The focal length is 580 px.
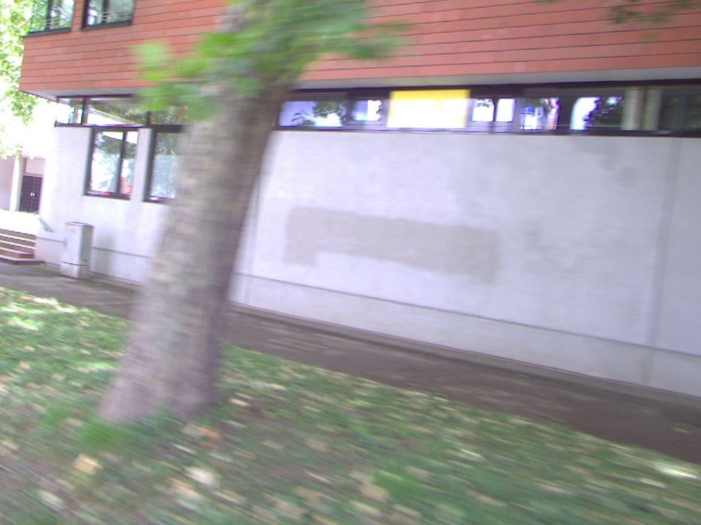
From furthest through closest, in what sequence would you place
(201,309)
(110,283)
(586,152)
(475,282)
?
(110,283)
(475,282)
(586,152)
(201,309)

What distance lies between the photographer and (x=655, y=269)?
7.93m

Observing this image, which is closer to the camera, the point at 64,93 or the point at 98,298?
the point at 98,298

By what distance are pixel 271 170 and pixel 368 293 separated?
6.40 meters

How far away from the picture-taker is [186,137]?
325 centimetres

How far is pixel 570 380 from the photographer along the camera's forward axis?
7882 mm

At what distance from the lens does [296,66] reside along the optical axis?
2.05 m

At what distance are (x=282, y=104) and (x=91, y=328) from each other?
4320 millimetres

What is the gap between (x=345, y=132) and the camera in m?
10.0

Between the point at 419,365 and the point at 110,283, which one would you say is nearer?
the point at 419,365

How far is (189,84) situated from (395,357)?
597 cm

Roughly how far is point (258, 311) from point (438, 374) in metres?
4.23

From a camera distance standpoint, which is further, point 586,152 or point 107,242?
point 107,242

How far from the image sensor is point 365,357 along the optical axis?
7788 millimetres

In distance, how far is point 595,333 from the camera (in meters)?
8.24

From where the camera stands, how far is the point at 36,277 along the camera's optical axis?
11.2m

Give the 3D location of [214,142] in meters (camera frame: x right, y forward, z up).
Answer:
(-0.77, 3.22, 0.65)

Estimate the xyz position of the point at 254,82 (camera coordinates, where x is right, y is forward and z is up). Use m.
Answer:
(-0.53, 3.18, 0.96)

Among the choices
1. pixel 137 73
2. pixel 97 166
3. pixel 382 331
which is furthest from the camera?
pixel 97 166

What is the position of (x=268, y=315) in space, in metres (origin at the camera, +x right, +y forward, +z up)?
(-1.45, 10.17, -0.91)

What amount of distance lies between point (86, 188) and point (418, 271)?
8.30m

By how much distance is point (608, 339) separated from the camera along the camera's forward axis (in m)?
8.17

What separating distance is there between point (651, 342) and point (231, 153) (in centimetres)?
675
